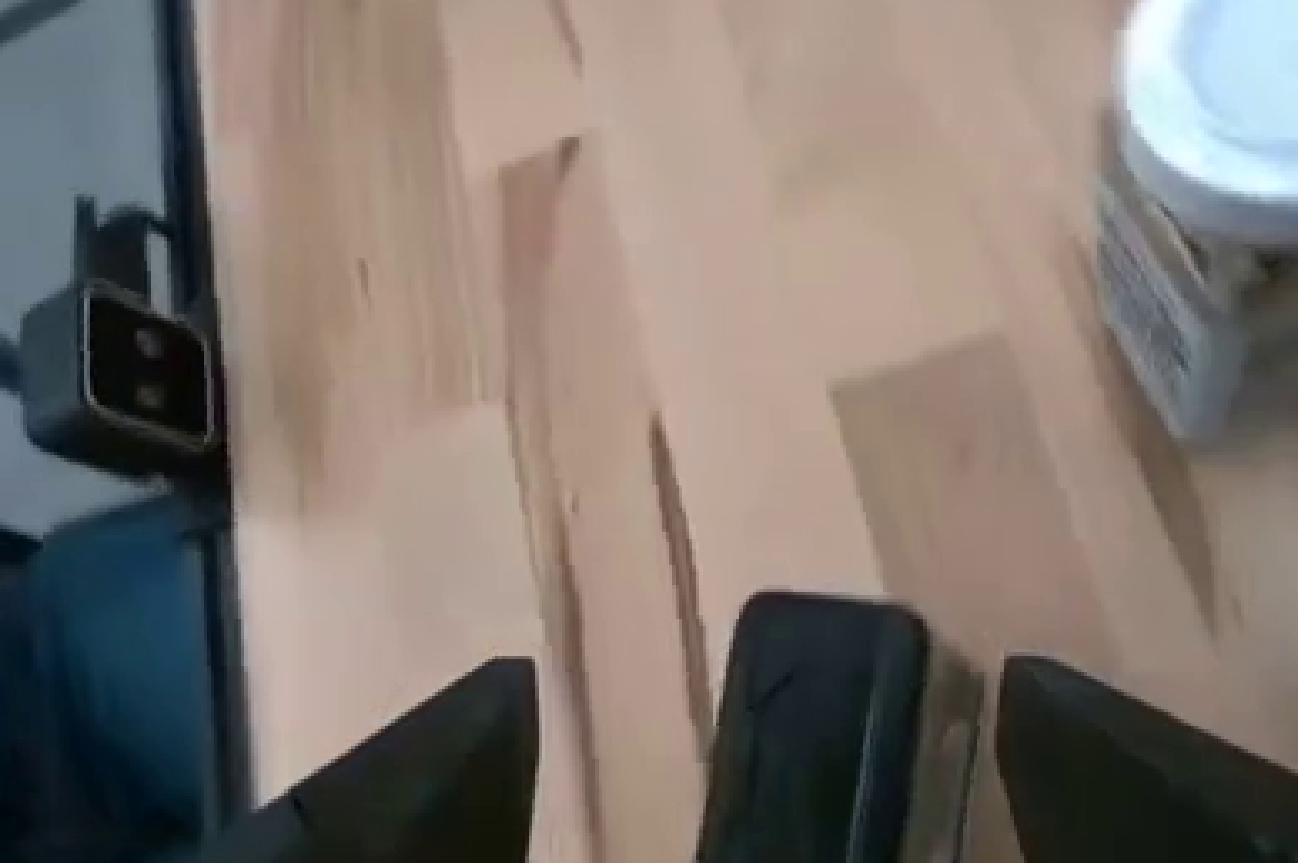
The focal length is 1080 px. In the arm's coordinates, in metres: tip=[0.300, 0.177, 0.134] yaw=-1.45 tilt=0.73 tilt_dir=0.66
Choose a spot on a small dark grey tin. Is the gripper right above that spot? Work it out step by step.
Small dark grey tin: pixel (824, 784)
Going straight down, the gripper lands at: (923, 743)
Error right in the picture ~ -0.015 m
Error up in the picture ~ -0.006 m
Picture right, in the arm's axes = (cos(yaw), sin(yaw)) = (cos(-1.45), sin(-1.45)) = (0.121, -0.993)
Picture up, in the arm's axes = (-sin(yaw), cos(yaw)) = (0.993, 0.121)
Move = error right * picture right + error up * picture up = -0.015 * (0.121, -0.993) + (-0.006) * (0.993, 0.121) = (-0.008, 0.014) m
Target = tip + move = (0.300, 0.177) + (-0.008, 0.014) = (0.292, 0.191) m
Length of the move = sqrt((-0.008)**2 + 0.014**2) = 0.016 m
Lined up (within 0.02 m)? 0.016 < 0.02, so yes
